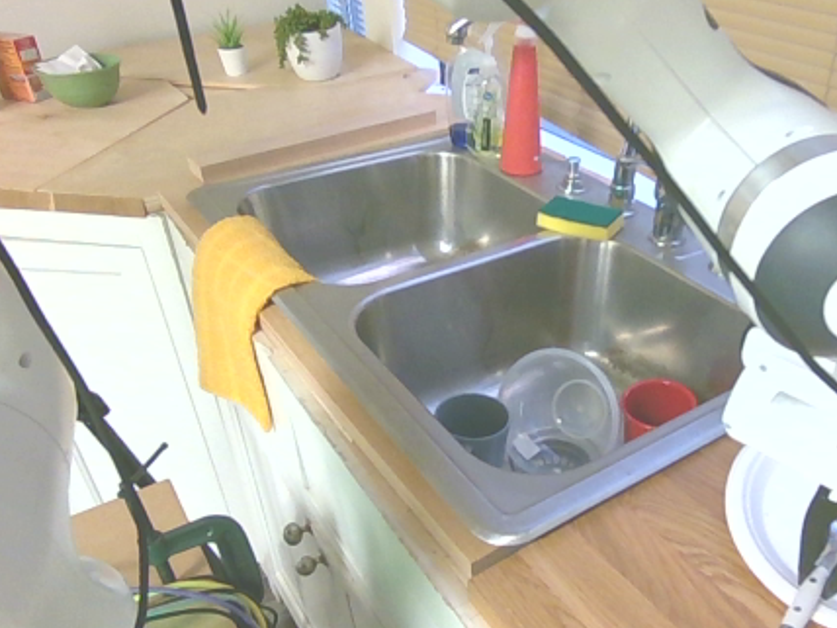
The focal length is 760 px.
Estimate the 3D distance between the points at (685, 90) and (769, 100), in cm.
4.3
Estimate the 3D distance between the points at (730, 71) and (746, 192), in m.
0.080
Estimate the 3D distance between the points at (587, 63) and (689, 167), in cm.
7.9
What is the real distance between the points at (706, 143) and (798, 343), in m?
0.121
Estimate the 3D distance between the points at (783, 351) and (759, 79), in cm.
16.0
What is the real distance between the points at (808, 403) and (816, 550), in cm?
11.6
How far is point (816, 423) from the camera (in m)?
0.470
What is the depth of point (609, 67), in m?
0.372
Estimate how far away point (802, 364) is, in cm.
45.9
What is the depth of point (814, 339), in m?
0.340
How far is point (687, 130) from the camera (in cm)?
40.5
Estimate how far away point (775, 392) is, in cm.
48.2
